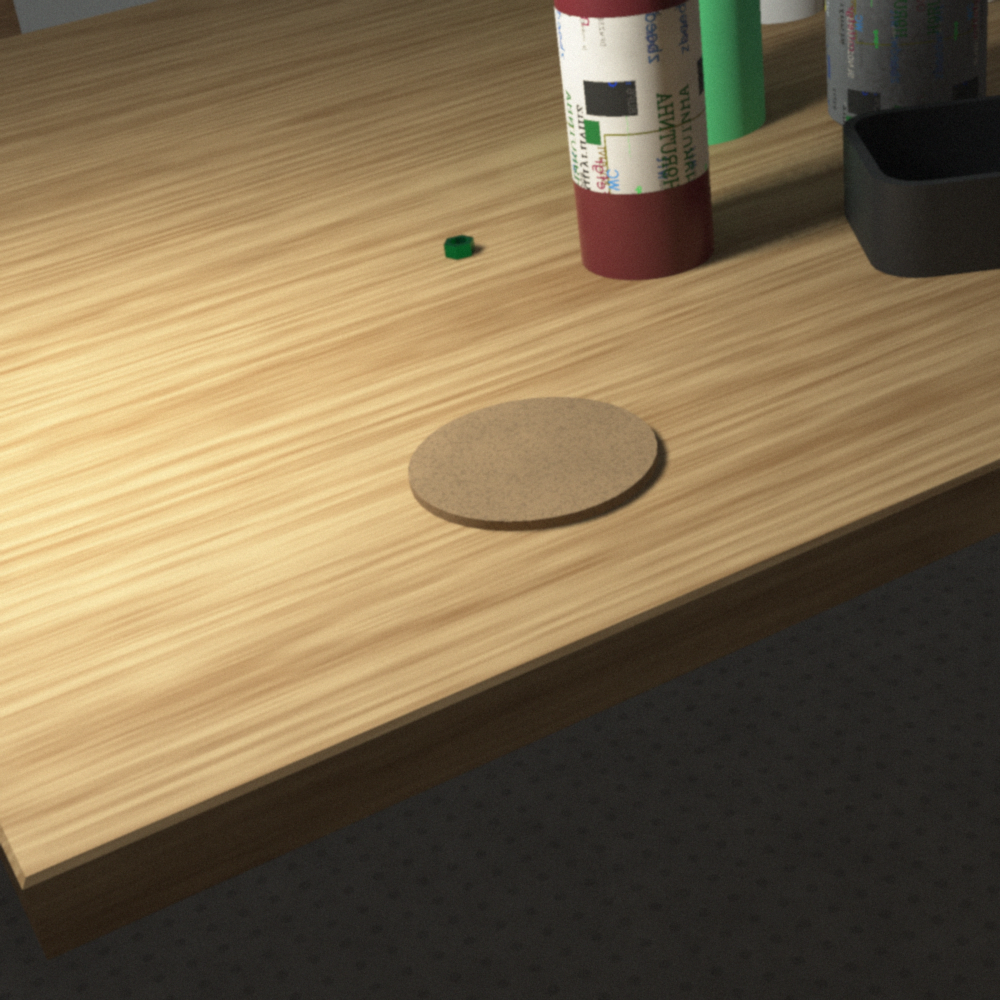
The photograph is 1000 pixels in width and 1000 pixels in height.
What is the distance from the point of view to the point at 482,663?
0.523 metres

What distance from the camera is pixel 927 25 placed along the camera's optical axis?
82.9cm

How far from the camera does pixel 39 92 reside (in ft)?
3.725

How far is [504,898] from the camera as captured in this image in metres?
1.791

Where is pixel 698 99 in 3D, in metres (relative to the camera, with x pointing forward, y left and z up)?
(0.728, -0.084, 0.169)

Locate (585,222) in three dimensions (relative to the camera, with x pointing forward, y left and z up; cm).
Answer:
(75.7, -3.7, 12.1)

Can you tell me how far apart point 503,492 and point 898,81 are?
0.370 metres

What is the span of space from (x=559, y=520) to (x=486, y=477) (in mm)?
40

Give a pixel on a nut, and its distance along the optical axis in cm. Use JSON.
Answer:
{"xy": [459, 247], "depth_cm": 79.6}

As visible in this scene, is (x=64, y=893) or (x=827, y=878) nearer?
(x=64, y=893)

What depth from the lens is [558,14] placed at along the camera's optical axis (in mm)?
716

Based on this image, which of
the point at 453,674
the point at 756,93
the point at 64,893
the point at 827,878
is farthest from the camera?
the point at 827,878

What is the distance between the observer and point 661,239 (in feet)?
2.443

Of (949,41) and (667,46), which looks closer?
(667,46)

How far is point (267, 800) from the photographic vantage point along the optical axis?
19.33 inches

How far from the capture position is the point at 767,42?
1033 millimetres

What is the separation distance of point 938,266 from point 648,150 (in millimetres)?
130

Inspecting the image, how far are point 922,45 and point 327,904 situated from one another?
1.236 metres
